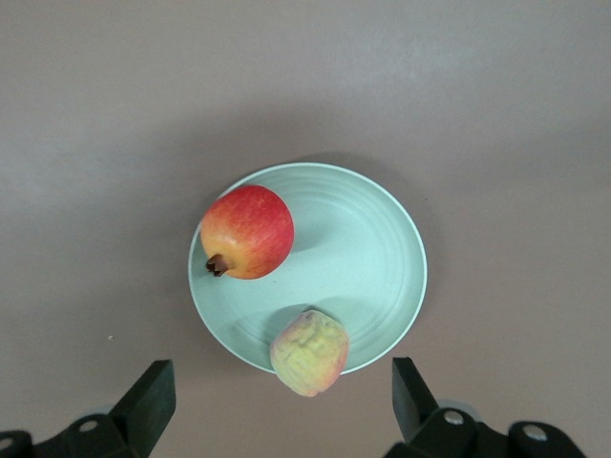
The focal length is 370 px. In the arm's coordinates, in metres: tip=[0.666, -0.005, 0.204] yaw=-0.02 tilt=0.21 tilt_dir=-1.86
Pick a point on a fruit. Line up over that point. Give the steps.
Fruit: pixel (246, 236)
Spot straight below the gripper: (306, 224)
Offset right in the image: about -0.042 m
Offset up in the image: about 0.014 m, ignoring height (the point only appears below the landing spot because of the viewpoint)
Image right, in the arm's axes = (cos(yaw), sin(yaw)) = (cos(-0.02), sin(-0.02)) = (1.000, -0.020)
Image up, in the arm's axes = (-sin(yaw), cos(yaw)) = (0.020, 1.000)
Move = offset right * image right + offset up * image up = -0.042 * (1.000, -0.020) + 0.014 * (0.020, 1.000) = (-0.042, 0.015) m
Goal = tip + move = (0.666, -0.005) + (-0.042, 0.015) = (0.624, 0.010) m
Length of the move = sqrt((-0.042)^2 + 0.015^2) = 0.045 m
Lined up before moving (within 0.02 m)? 0.045 >= 0.02, so no
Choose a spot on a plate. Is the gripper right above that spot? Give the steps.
Plate: pixel (355, 264)
Spot straight below the gripper: (306, 224)
Offset right in the image: about 0.048 m
Offset up in the image: about -0.041 m
Image right, in the arm's axes = (cos(yaw), sin(yaw)) = (cos(-0.02), sin(-0.02)) = (1.000, -0.020)
Image up, in the arm's axes = (-sin(yaw), cos(yaw)) = (0.020, 1.000)
Move = offset right * image right + offset up * image up = 0.048 * (1.000, -0.020) + (-0.041) * (0.020, 1.000) = (0.047, -0.042) m
Goal = tip + move = (0.666, -0.005) + (0.047, -0.042) = (0.713, -0.047) m
Length of the move = sqrt(0.047^2 + (-0.042)^2) = 0.063 m
Lined up (within 0.02 m)? 0.063 >= 0.02, so no
